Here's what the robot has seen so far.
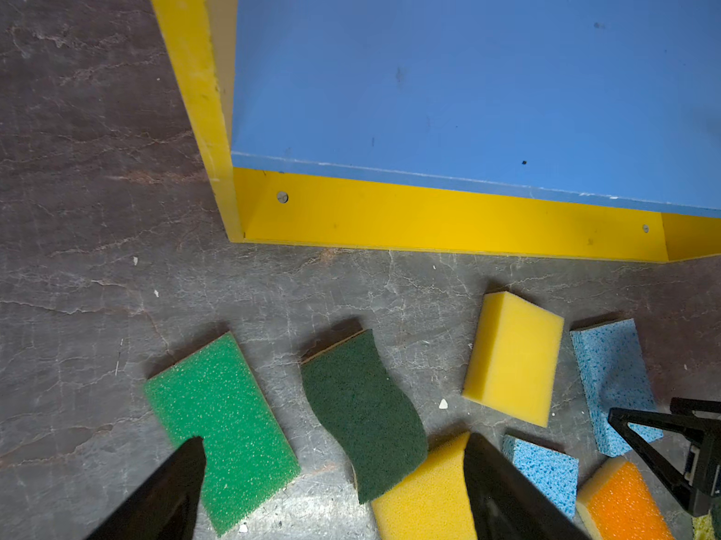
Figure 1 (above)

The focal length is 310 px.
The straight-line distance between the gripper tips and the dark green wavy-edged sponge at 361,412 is 6.3 in.
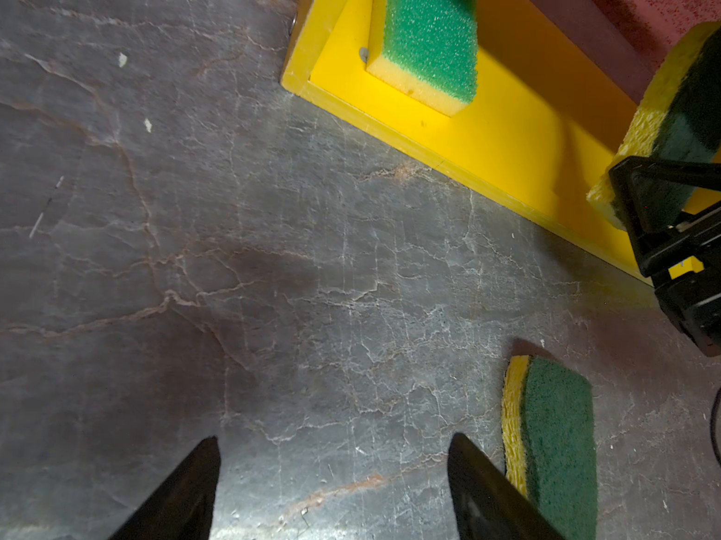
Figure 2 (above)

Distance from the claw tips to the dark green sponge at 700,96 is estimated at 11.4 in.
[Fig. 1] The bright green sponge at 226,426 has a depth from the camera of 8.9 in.
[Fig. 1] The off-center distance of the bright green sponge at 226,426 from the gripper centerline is 3.1 in left.
